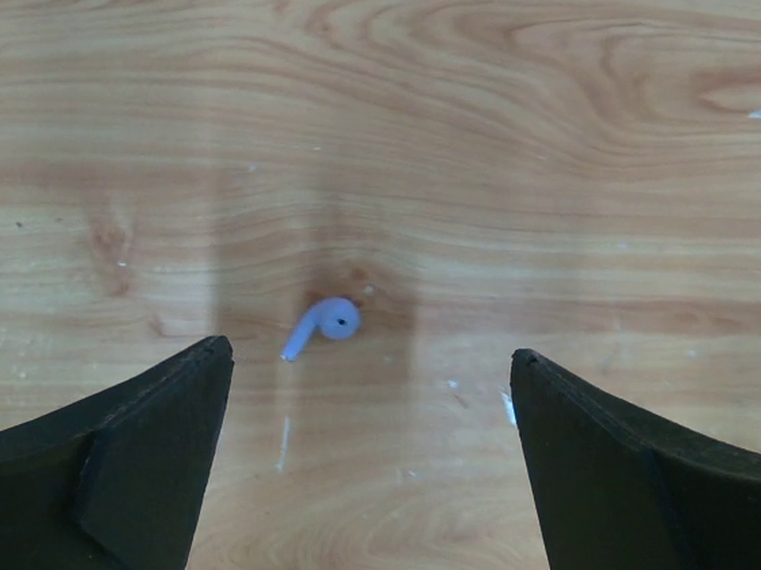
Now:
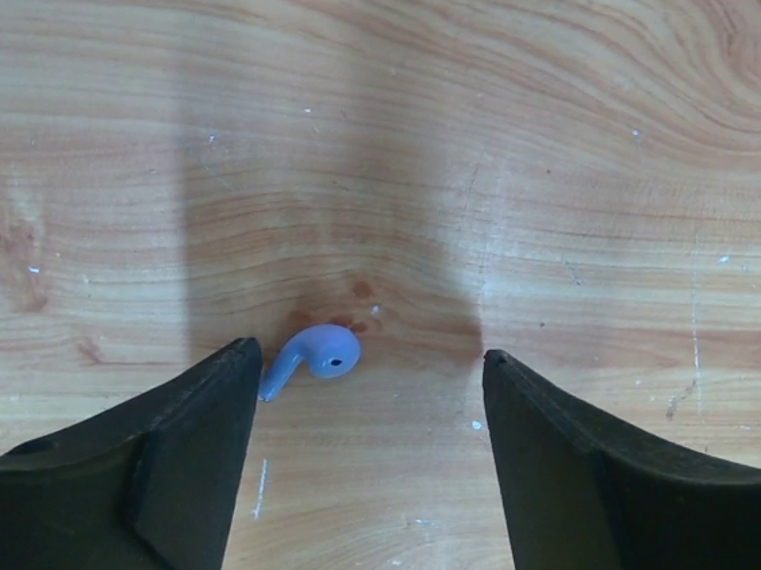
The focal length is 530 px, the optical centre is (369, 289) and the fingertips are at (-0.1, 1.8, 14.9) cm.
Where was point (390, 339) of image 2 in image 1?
[381, 311]
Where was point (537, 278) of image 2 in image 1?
[485, 263]
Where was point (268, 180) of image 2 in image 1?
[290, 196]
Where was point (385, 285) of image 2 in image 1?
[375, 270]
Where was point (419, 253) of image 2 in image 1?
[399, 245]
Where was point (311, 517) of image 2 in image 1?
[325, 471]
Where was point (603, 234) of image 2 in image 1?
[530, 229]
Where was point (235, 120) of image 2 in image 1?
[267, 156]
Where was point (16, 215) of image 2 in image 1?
[114, 224]
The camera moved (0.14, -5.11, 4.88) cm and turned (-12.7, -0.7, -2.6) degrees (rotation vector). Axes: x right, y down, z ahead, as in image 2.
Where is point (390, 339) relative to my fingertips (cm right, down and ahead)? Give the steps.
In image 1: (381, 311)
Lens distortion: small
Corrected for the turn = (381, 311) rotated by (12.7, 0.7, 2.6) degrees = (389, 193)
Disparity in y = 193 - 339 = -146 px
Pixels from centre = 193 - 289 = -96 px
Depth = (focal length × move down - pixels from centre × move ahead) / disparity = (530 × (-5.11) - (-96) × 4.88) / (-146) = (-2708.3 - (-468.48)) / (-146) = -2239.82 / (-146) = 15.3 cm
Right of the camera = (x - centre x) × depth / focal length = (390 - 369) × 15.3 / 530 = 0.6 cm
Down from the camera = (y - centre y) × depth / focal length = (339 - 289) × 15.3 / 530 = 1.4 cm
From the fingertips = (right, down, depth) - fingertips = (0.6, 1.4, 15.3) - (-0.1, 1.8, 14.9) = (0.7, -0.4, 0.4) cm
Is that point where the fingertips would close? maybe
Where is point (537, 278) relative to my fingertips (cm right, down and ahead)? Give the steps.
In image 1: (485, 263)
Lens distortion: small
Corrected for the turn = (485, 263) rotated by (12.7, 0.7, 2.6) degrees = (500, 147)
Disparity in y = 147 - 278 = -131 px
Pixels from centre = 147 - 289 = -142 px
Depth = (focal length × move down - pixels from centre × move ahead) / disparity = (530 × (-5.11) - (-142) × 4.88) / (-131) = (-2708.3 - (-692.96)) / (-131) = -2015.34 / (-131) = 15.4 cm
Right of the camera = (x - centre x) × depth / focal length = (537 - 369) × 15.4 / 530 = 4.9 cm
Down from the camera = (y - centre y) × depth / focal length = (278 - 289) × 15.4 / 530 = -0.3 cm
From the fingertips = (right, down, depth) - fingertips = (4.9, -0.3, 15.4) - (-0.1, 1.8, 14.9) = (5.0, -2.1, 0.5) cm
Is that point where the fingertips would close? no
